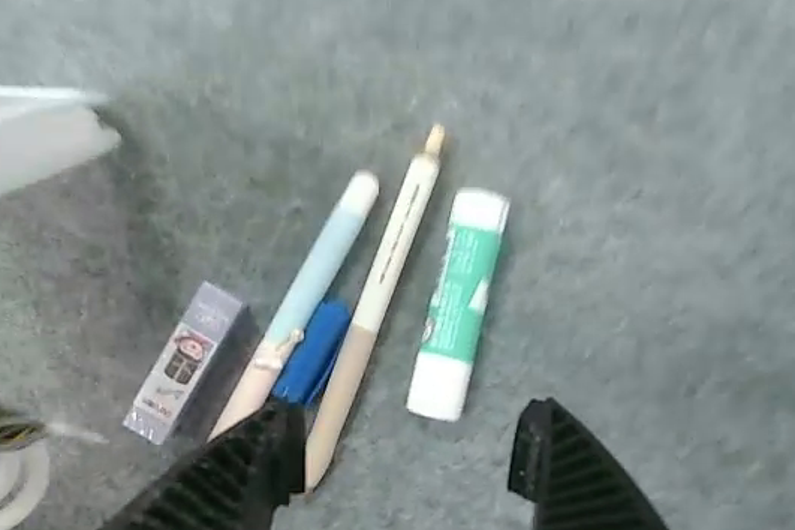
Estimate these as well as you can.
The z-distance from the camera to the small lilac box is 236 millimetres.
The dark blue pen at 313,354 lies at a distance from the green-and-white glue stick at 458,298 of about 54 millimetres.
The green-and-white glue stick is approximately 19 millimetres in width.
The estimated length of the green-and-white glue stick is 80 millimetres.
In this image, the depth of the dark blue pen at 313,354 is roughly 240 millimetres.
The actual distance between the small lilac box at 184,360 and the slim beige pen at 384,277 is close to 75 millimetres.
